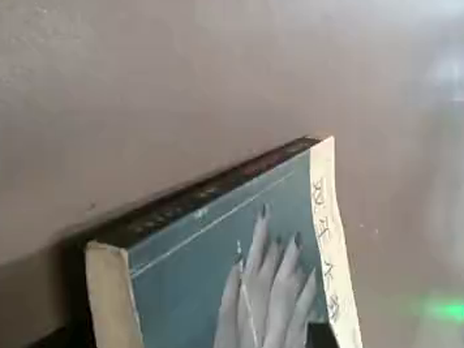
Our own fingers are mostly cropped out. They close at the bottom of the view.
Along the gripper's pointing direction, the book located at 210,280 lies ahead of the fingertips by 0.01 metres.
